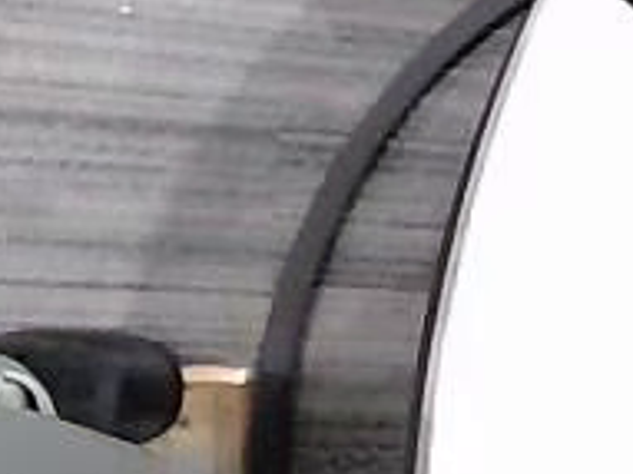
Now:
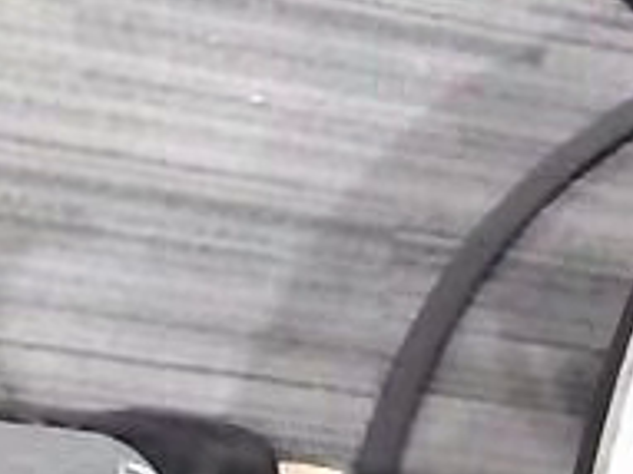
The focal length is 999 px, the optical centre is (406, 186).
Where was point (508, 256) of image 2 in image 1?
[392, 147]
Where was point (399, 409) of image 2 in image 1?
[295, 304]
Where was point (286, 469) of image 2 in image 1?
[188, 372]
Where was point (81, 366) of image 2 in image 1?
out of view
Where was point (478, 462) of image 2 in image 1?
[378, 346]
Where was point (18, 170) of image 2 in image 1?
out of view
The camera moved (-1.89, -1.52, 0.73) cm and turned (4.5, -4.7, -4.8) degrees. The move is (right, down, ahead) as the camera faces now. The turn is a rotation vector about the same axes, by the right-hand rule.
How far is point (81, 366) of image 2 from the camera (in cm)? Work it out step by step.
In image 1: out of view, so can't triangulate
Depth ≈ 53.3 cm
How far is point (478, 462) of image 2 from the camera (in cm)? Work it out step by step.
In image 1: (378, 346)
Lens distortion: small
With the camera's turn undone = (378, 346) rotated by (-4.5, 4.7, 4.8) degrees = (443, 428)
Disparity in x = 443 - 478 = -35 px
Pixels from centre = 443 - 406 = 37 px
Depth = (focal length × move right - pixels from centre × move ahead) / disparity = (999 × (-1.89) - 37 × 0.73) / (-35) = (-1888.11 - 27.01) / (-35) = -1915.12 / (-35) = 54.7 cm
